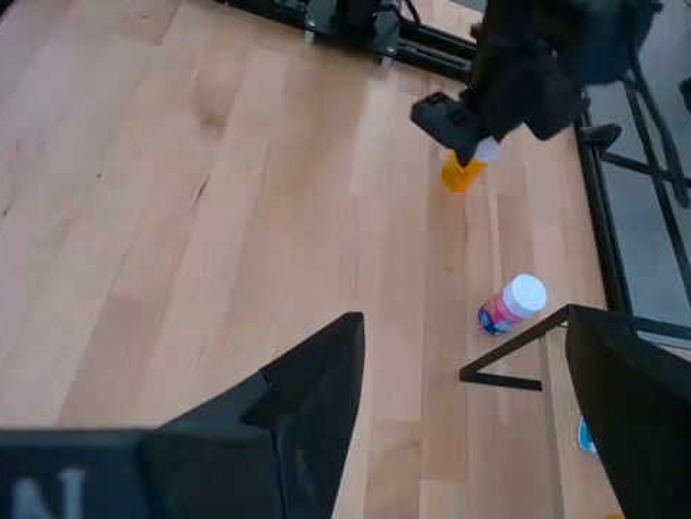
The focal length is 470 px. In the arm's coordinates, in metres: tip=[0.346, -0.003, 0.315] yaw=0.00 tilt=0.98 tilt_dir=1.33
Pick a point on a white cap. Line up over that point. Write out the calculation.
White cap: pixel (526, 293)
Where the gripper would land: (294, 490)
Offset right in the image ≈ 0.183 m
Offset up in the image ≈ 0.168 m
Image right, in the arm's axes = (cos(yaw), sin(yaw)) = (cos(0.00), sin(0.00)) = (1.000, 0.000)
Image up, in the arm's axes = (-sin(yaw), cos(yaw)) = (0.000, 1.000)
Move = offset right × image right + offset up × image up = 0.183 × (1.000, 0.000) + 0.168 × (0.000, 1.000) = (0.183, 0.168) m
Goal = tip + move = (0.346, -0.003) + (0.183, 0.168) = (0.529, 0.165) m
Distance to move = √(0.183² + 0.168²) = 0.248 m
Lined up before the move (within 0.02 m)? 0.248 ≥ 0.02, so no
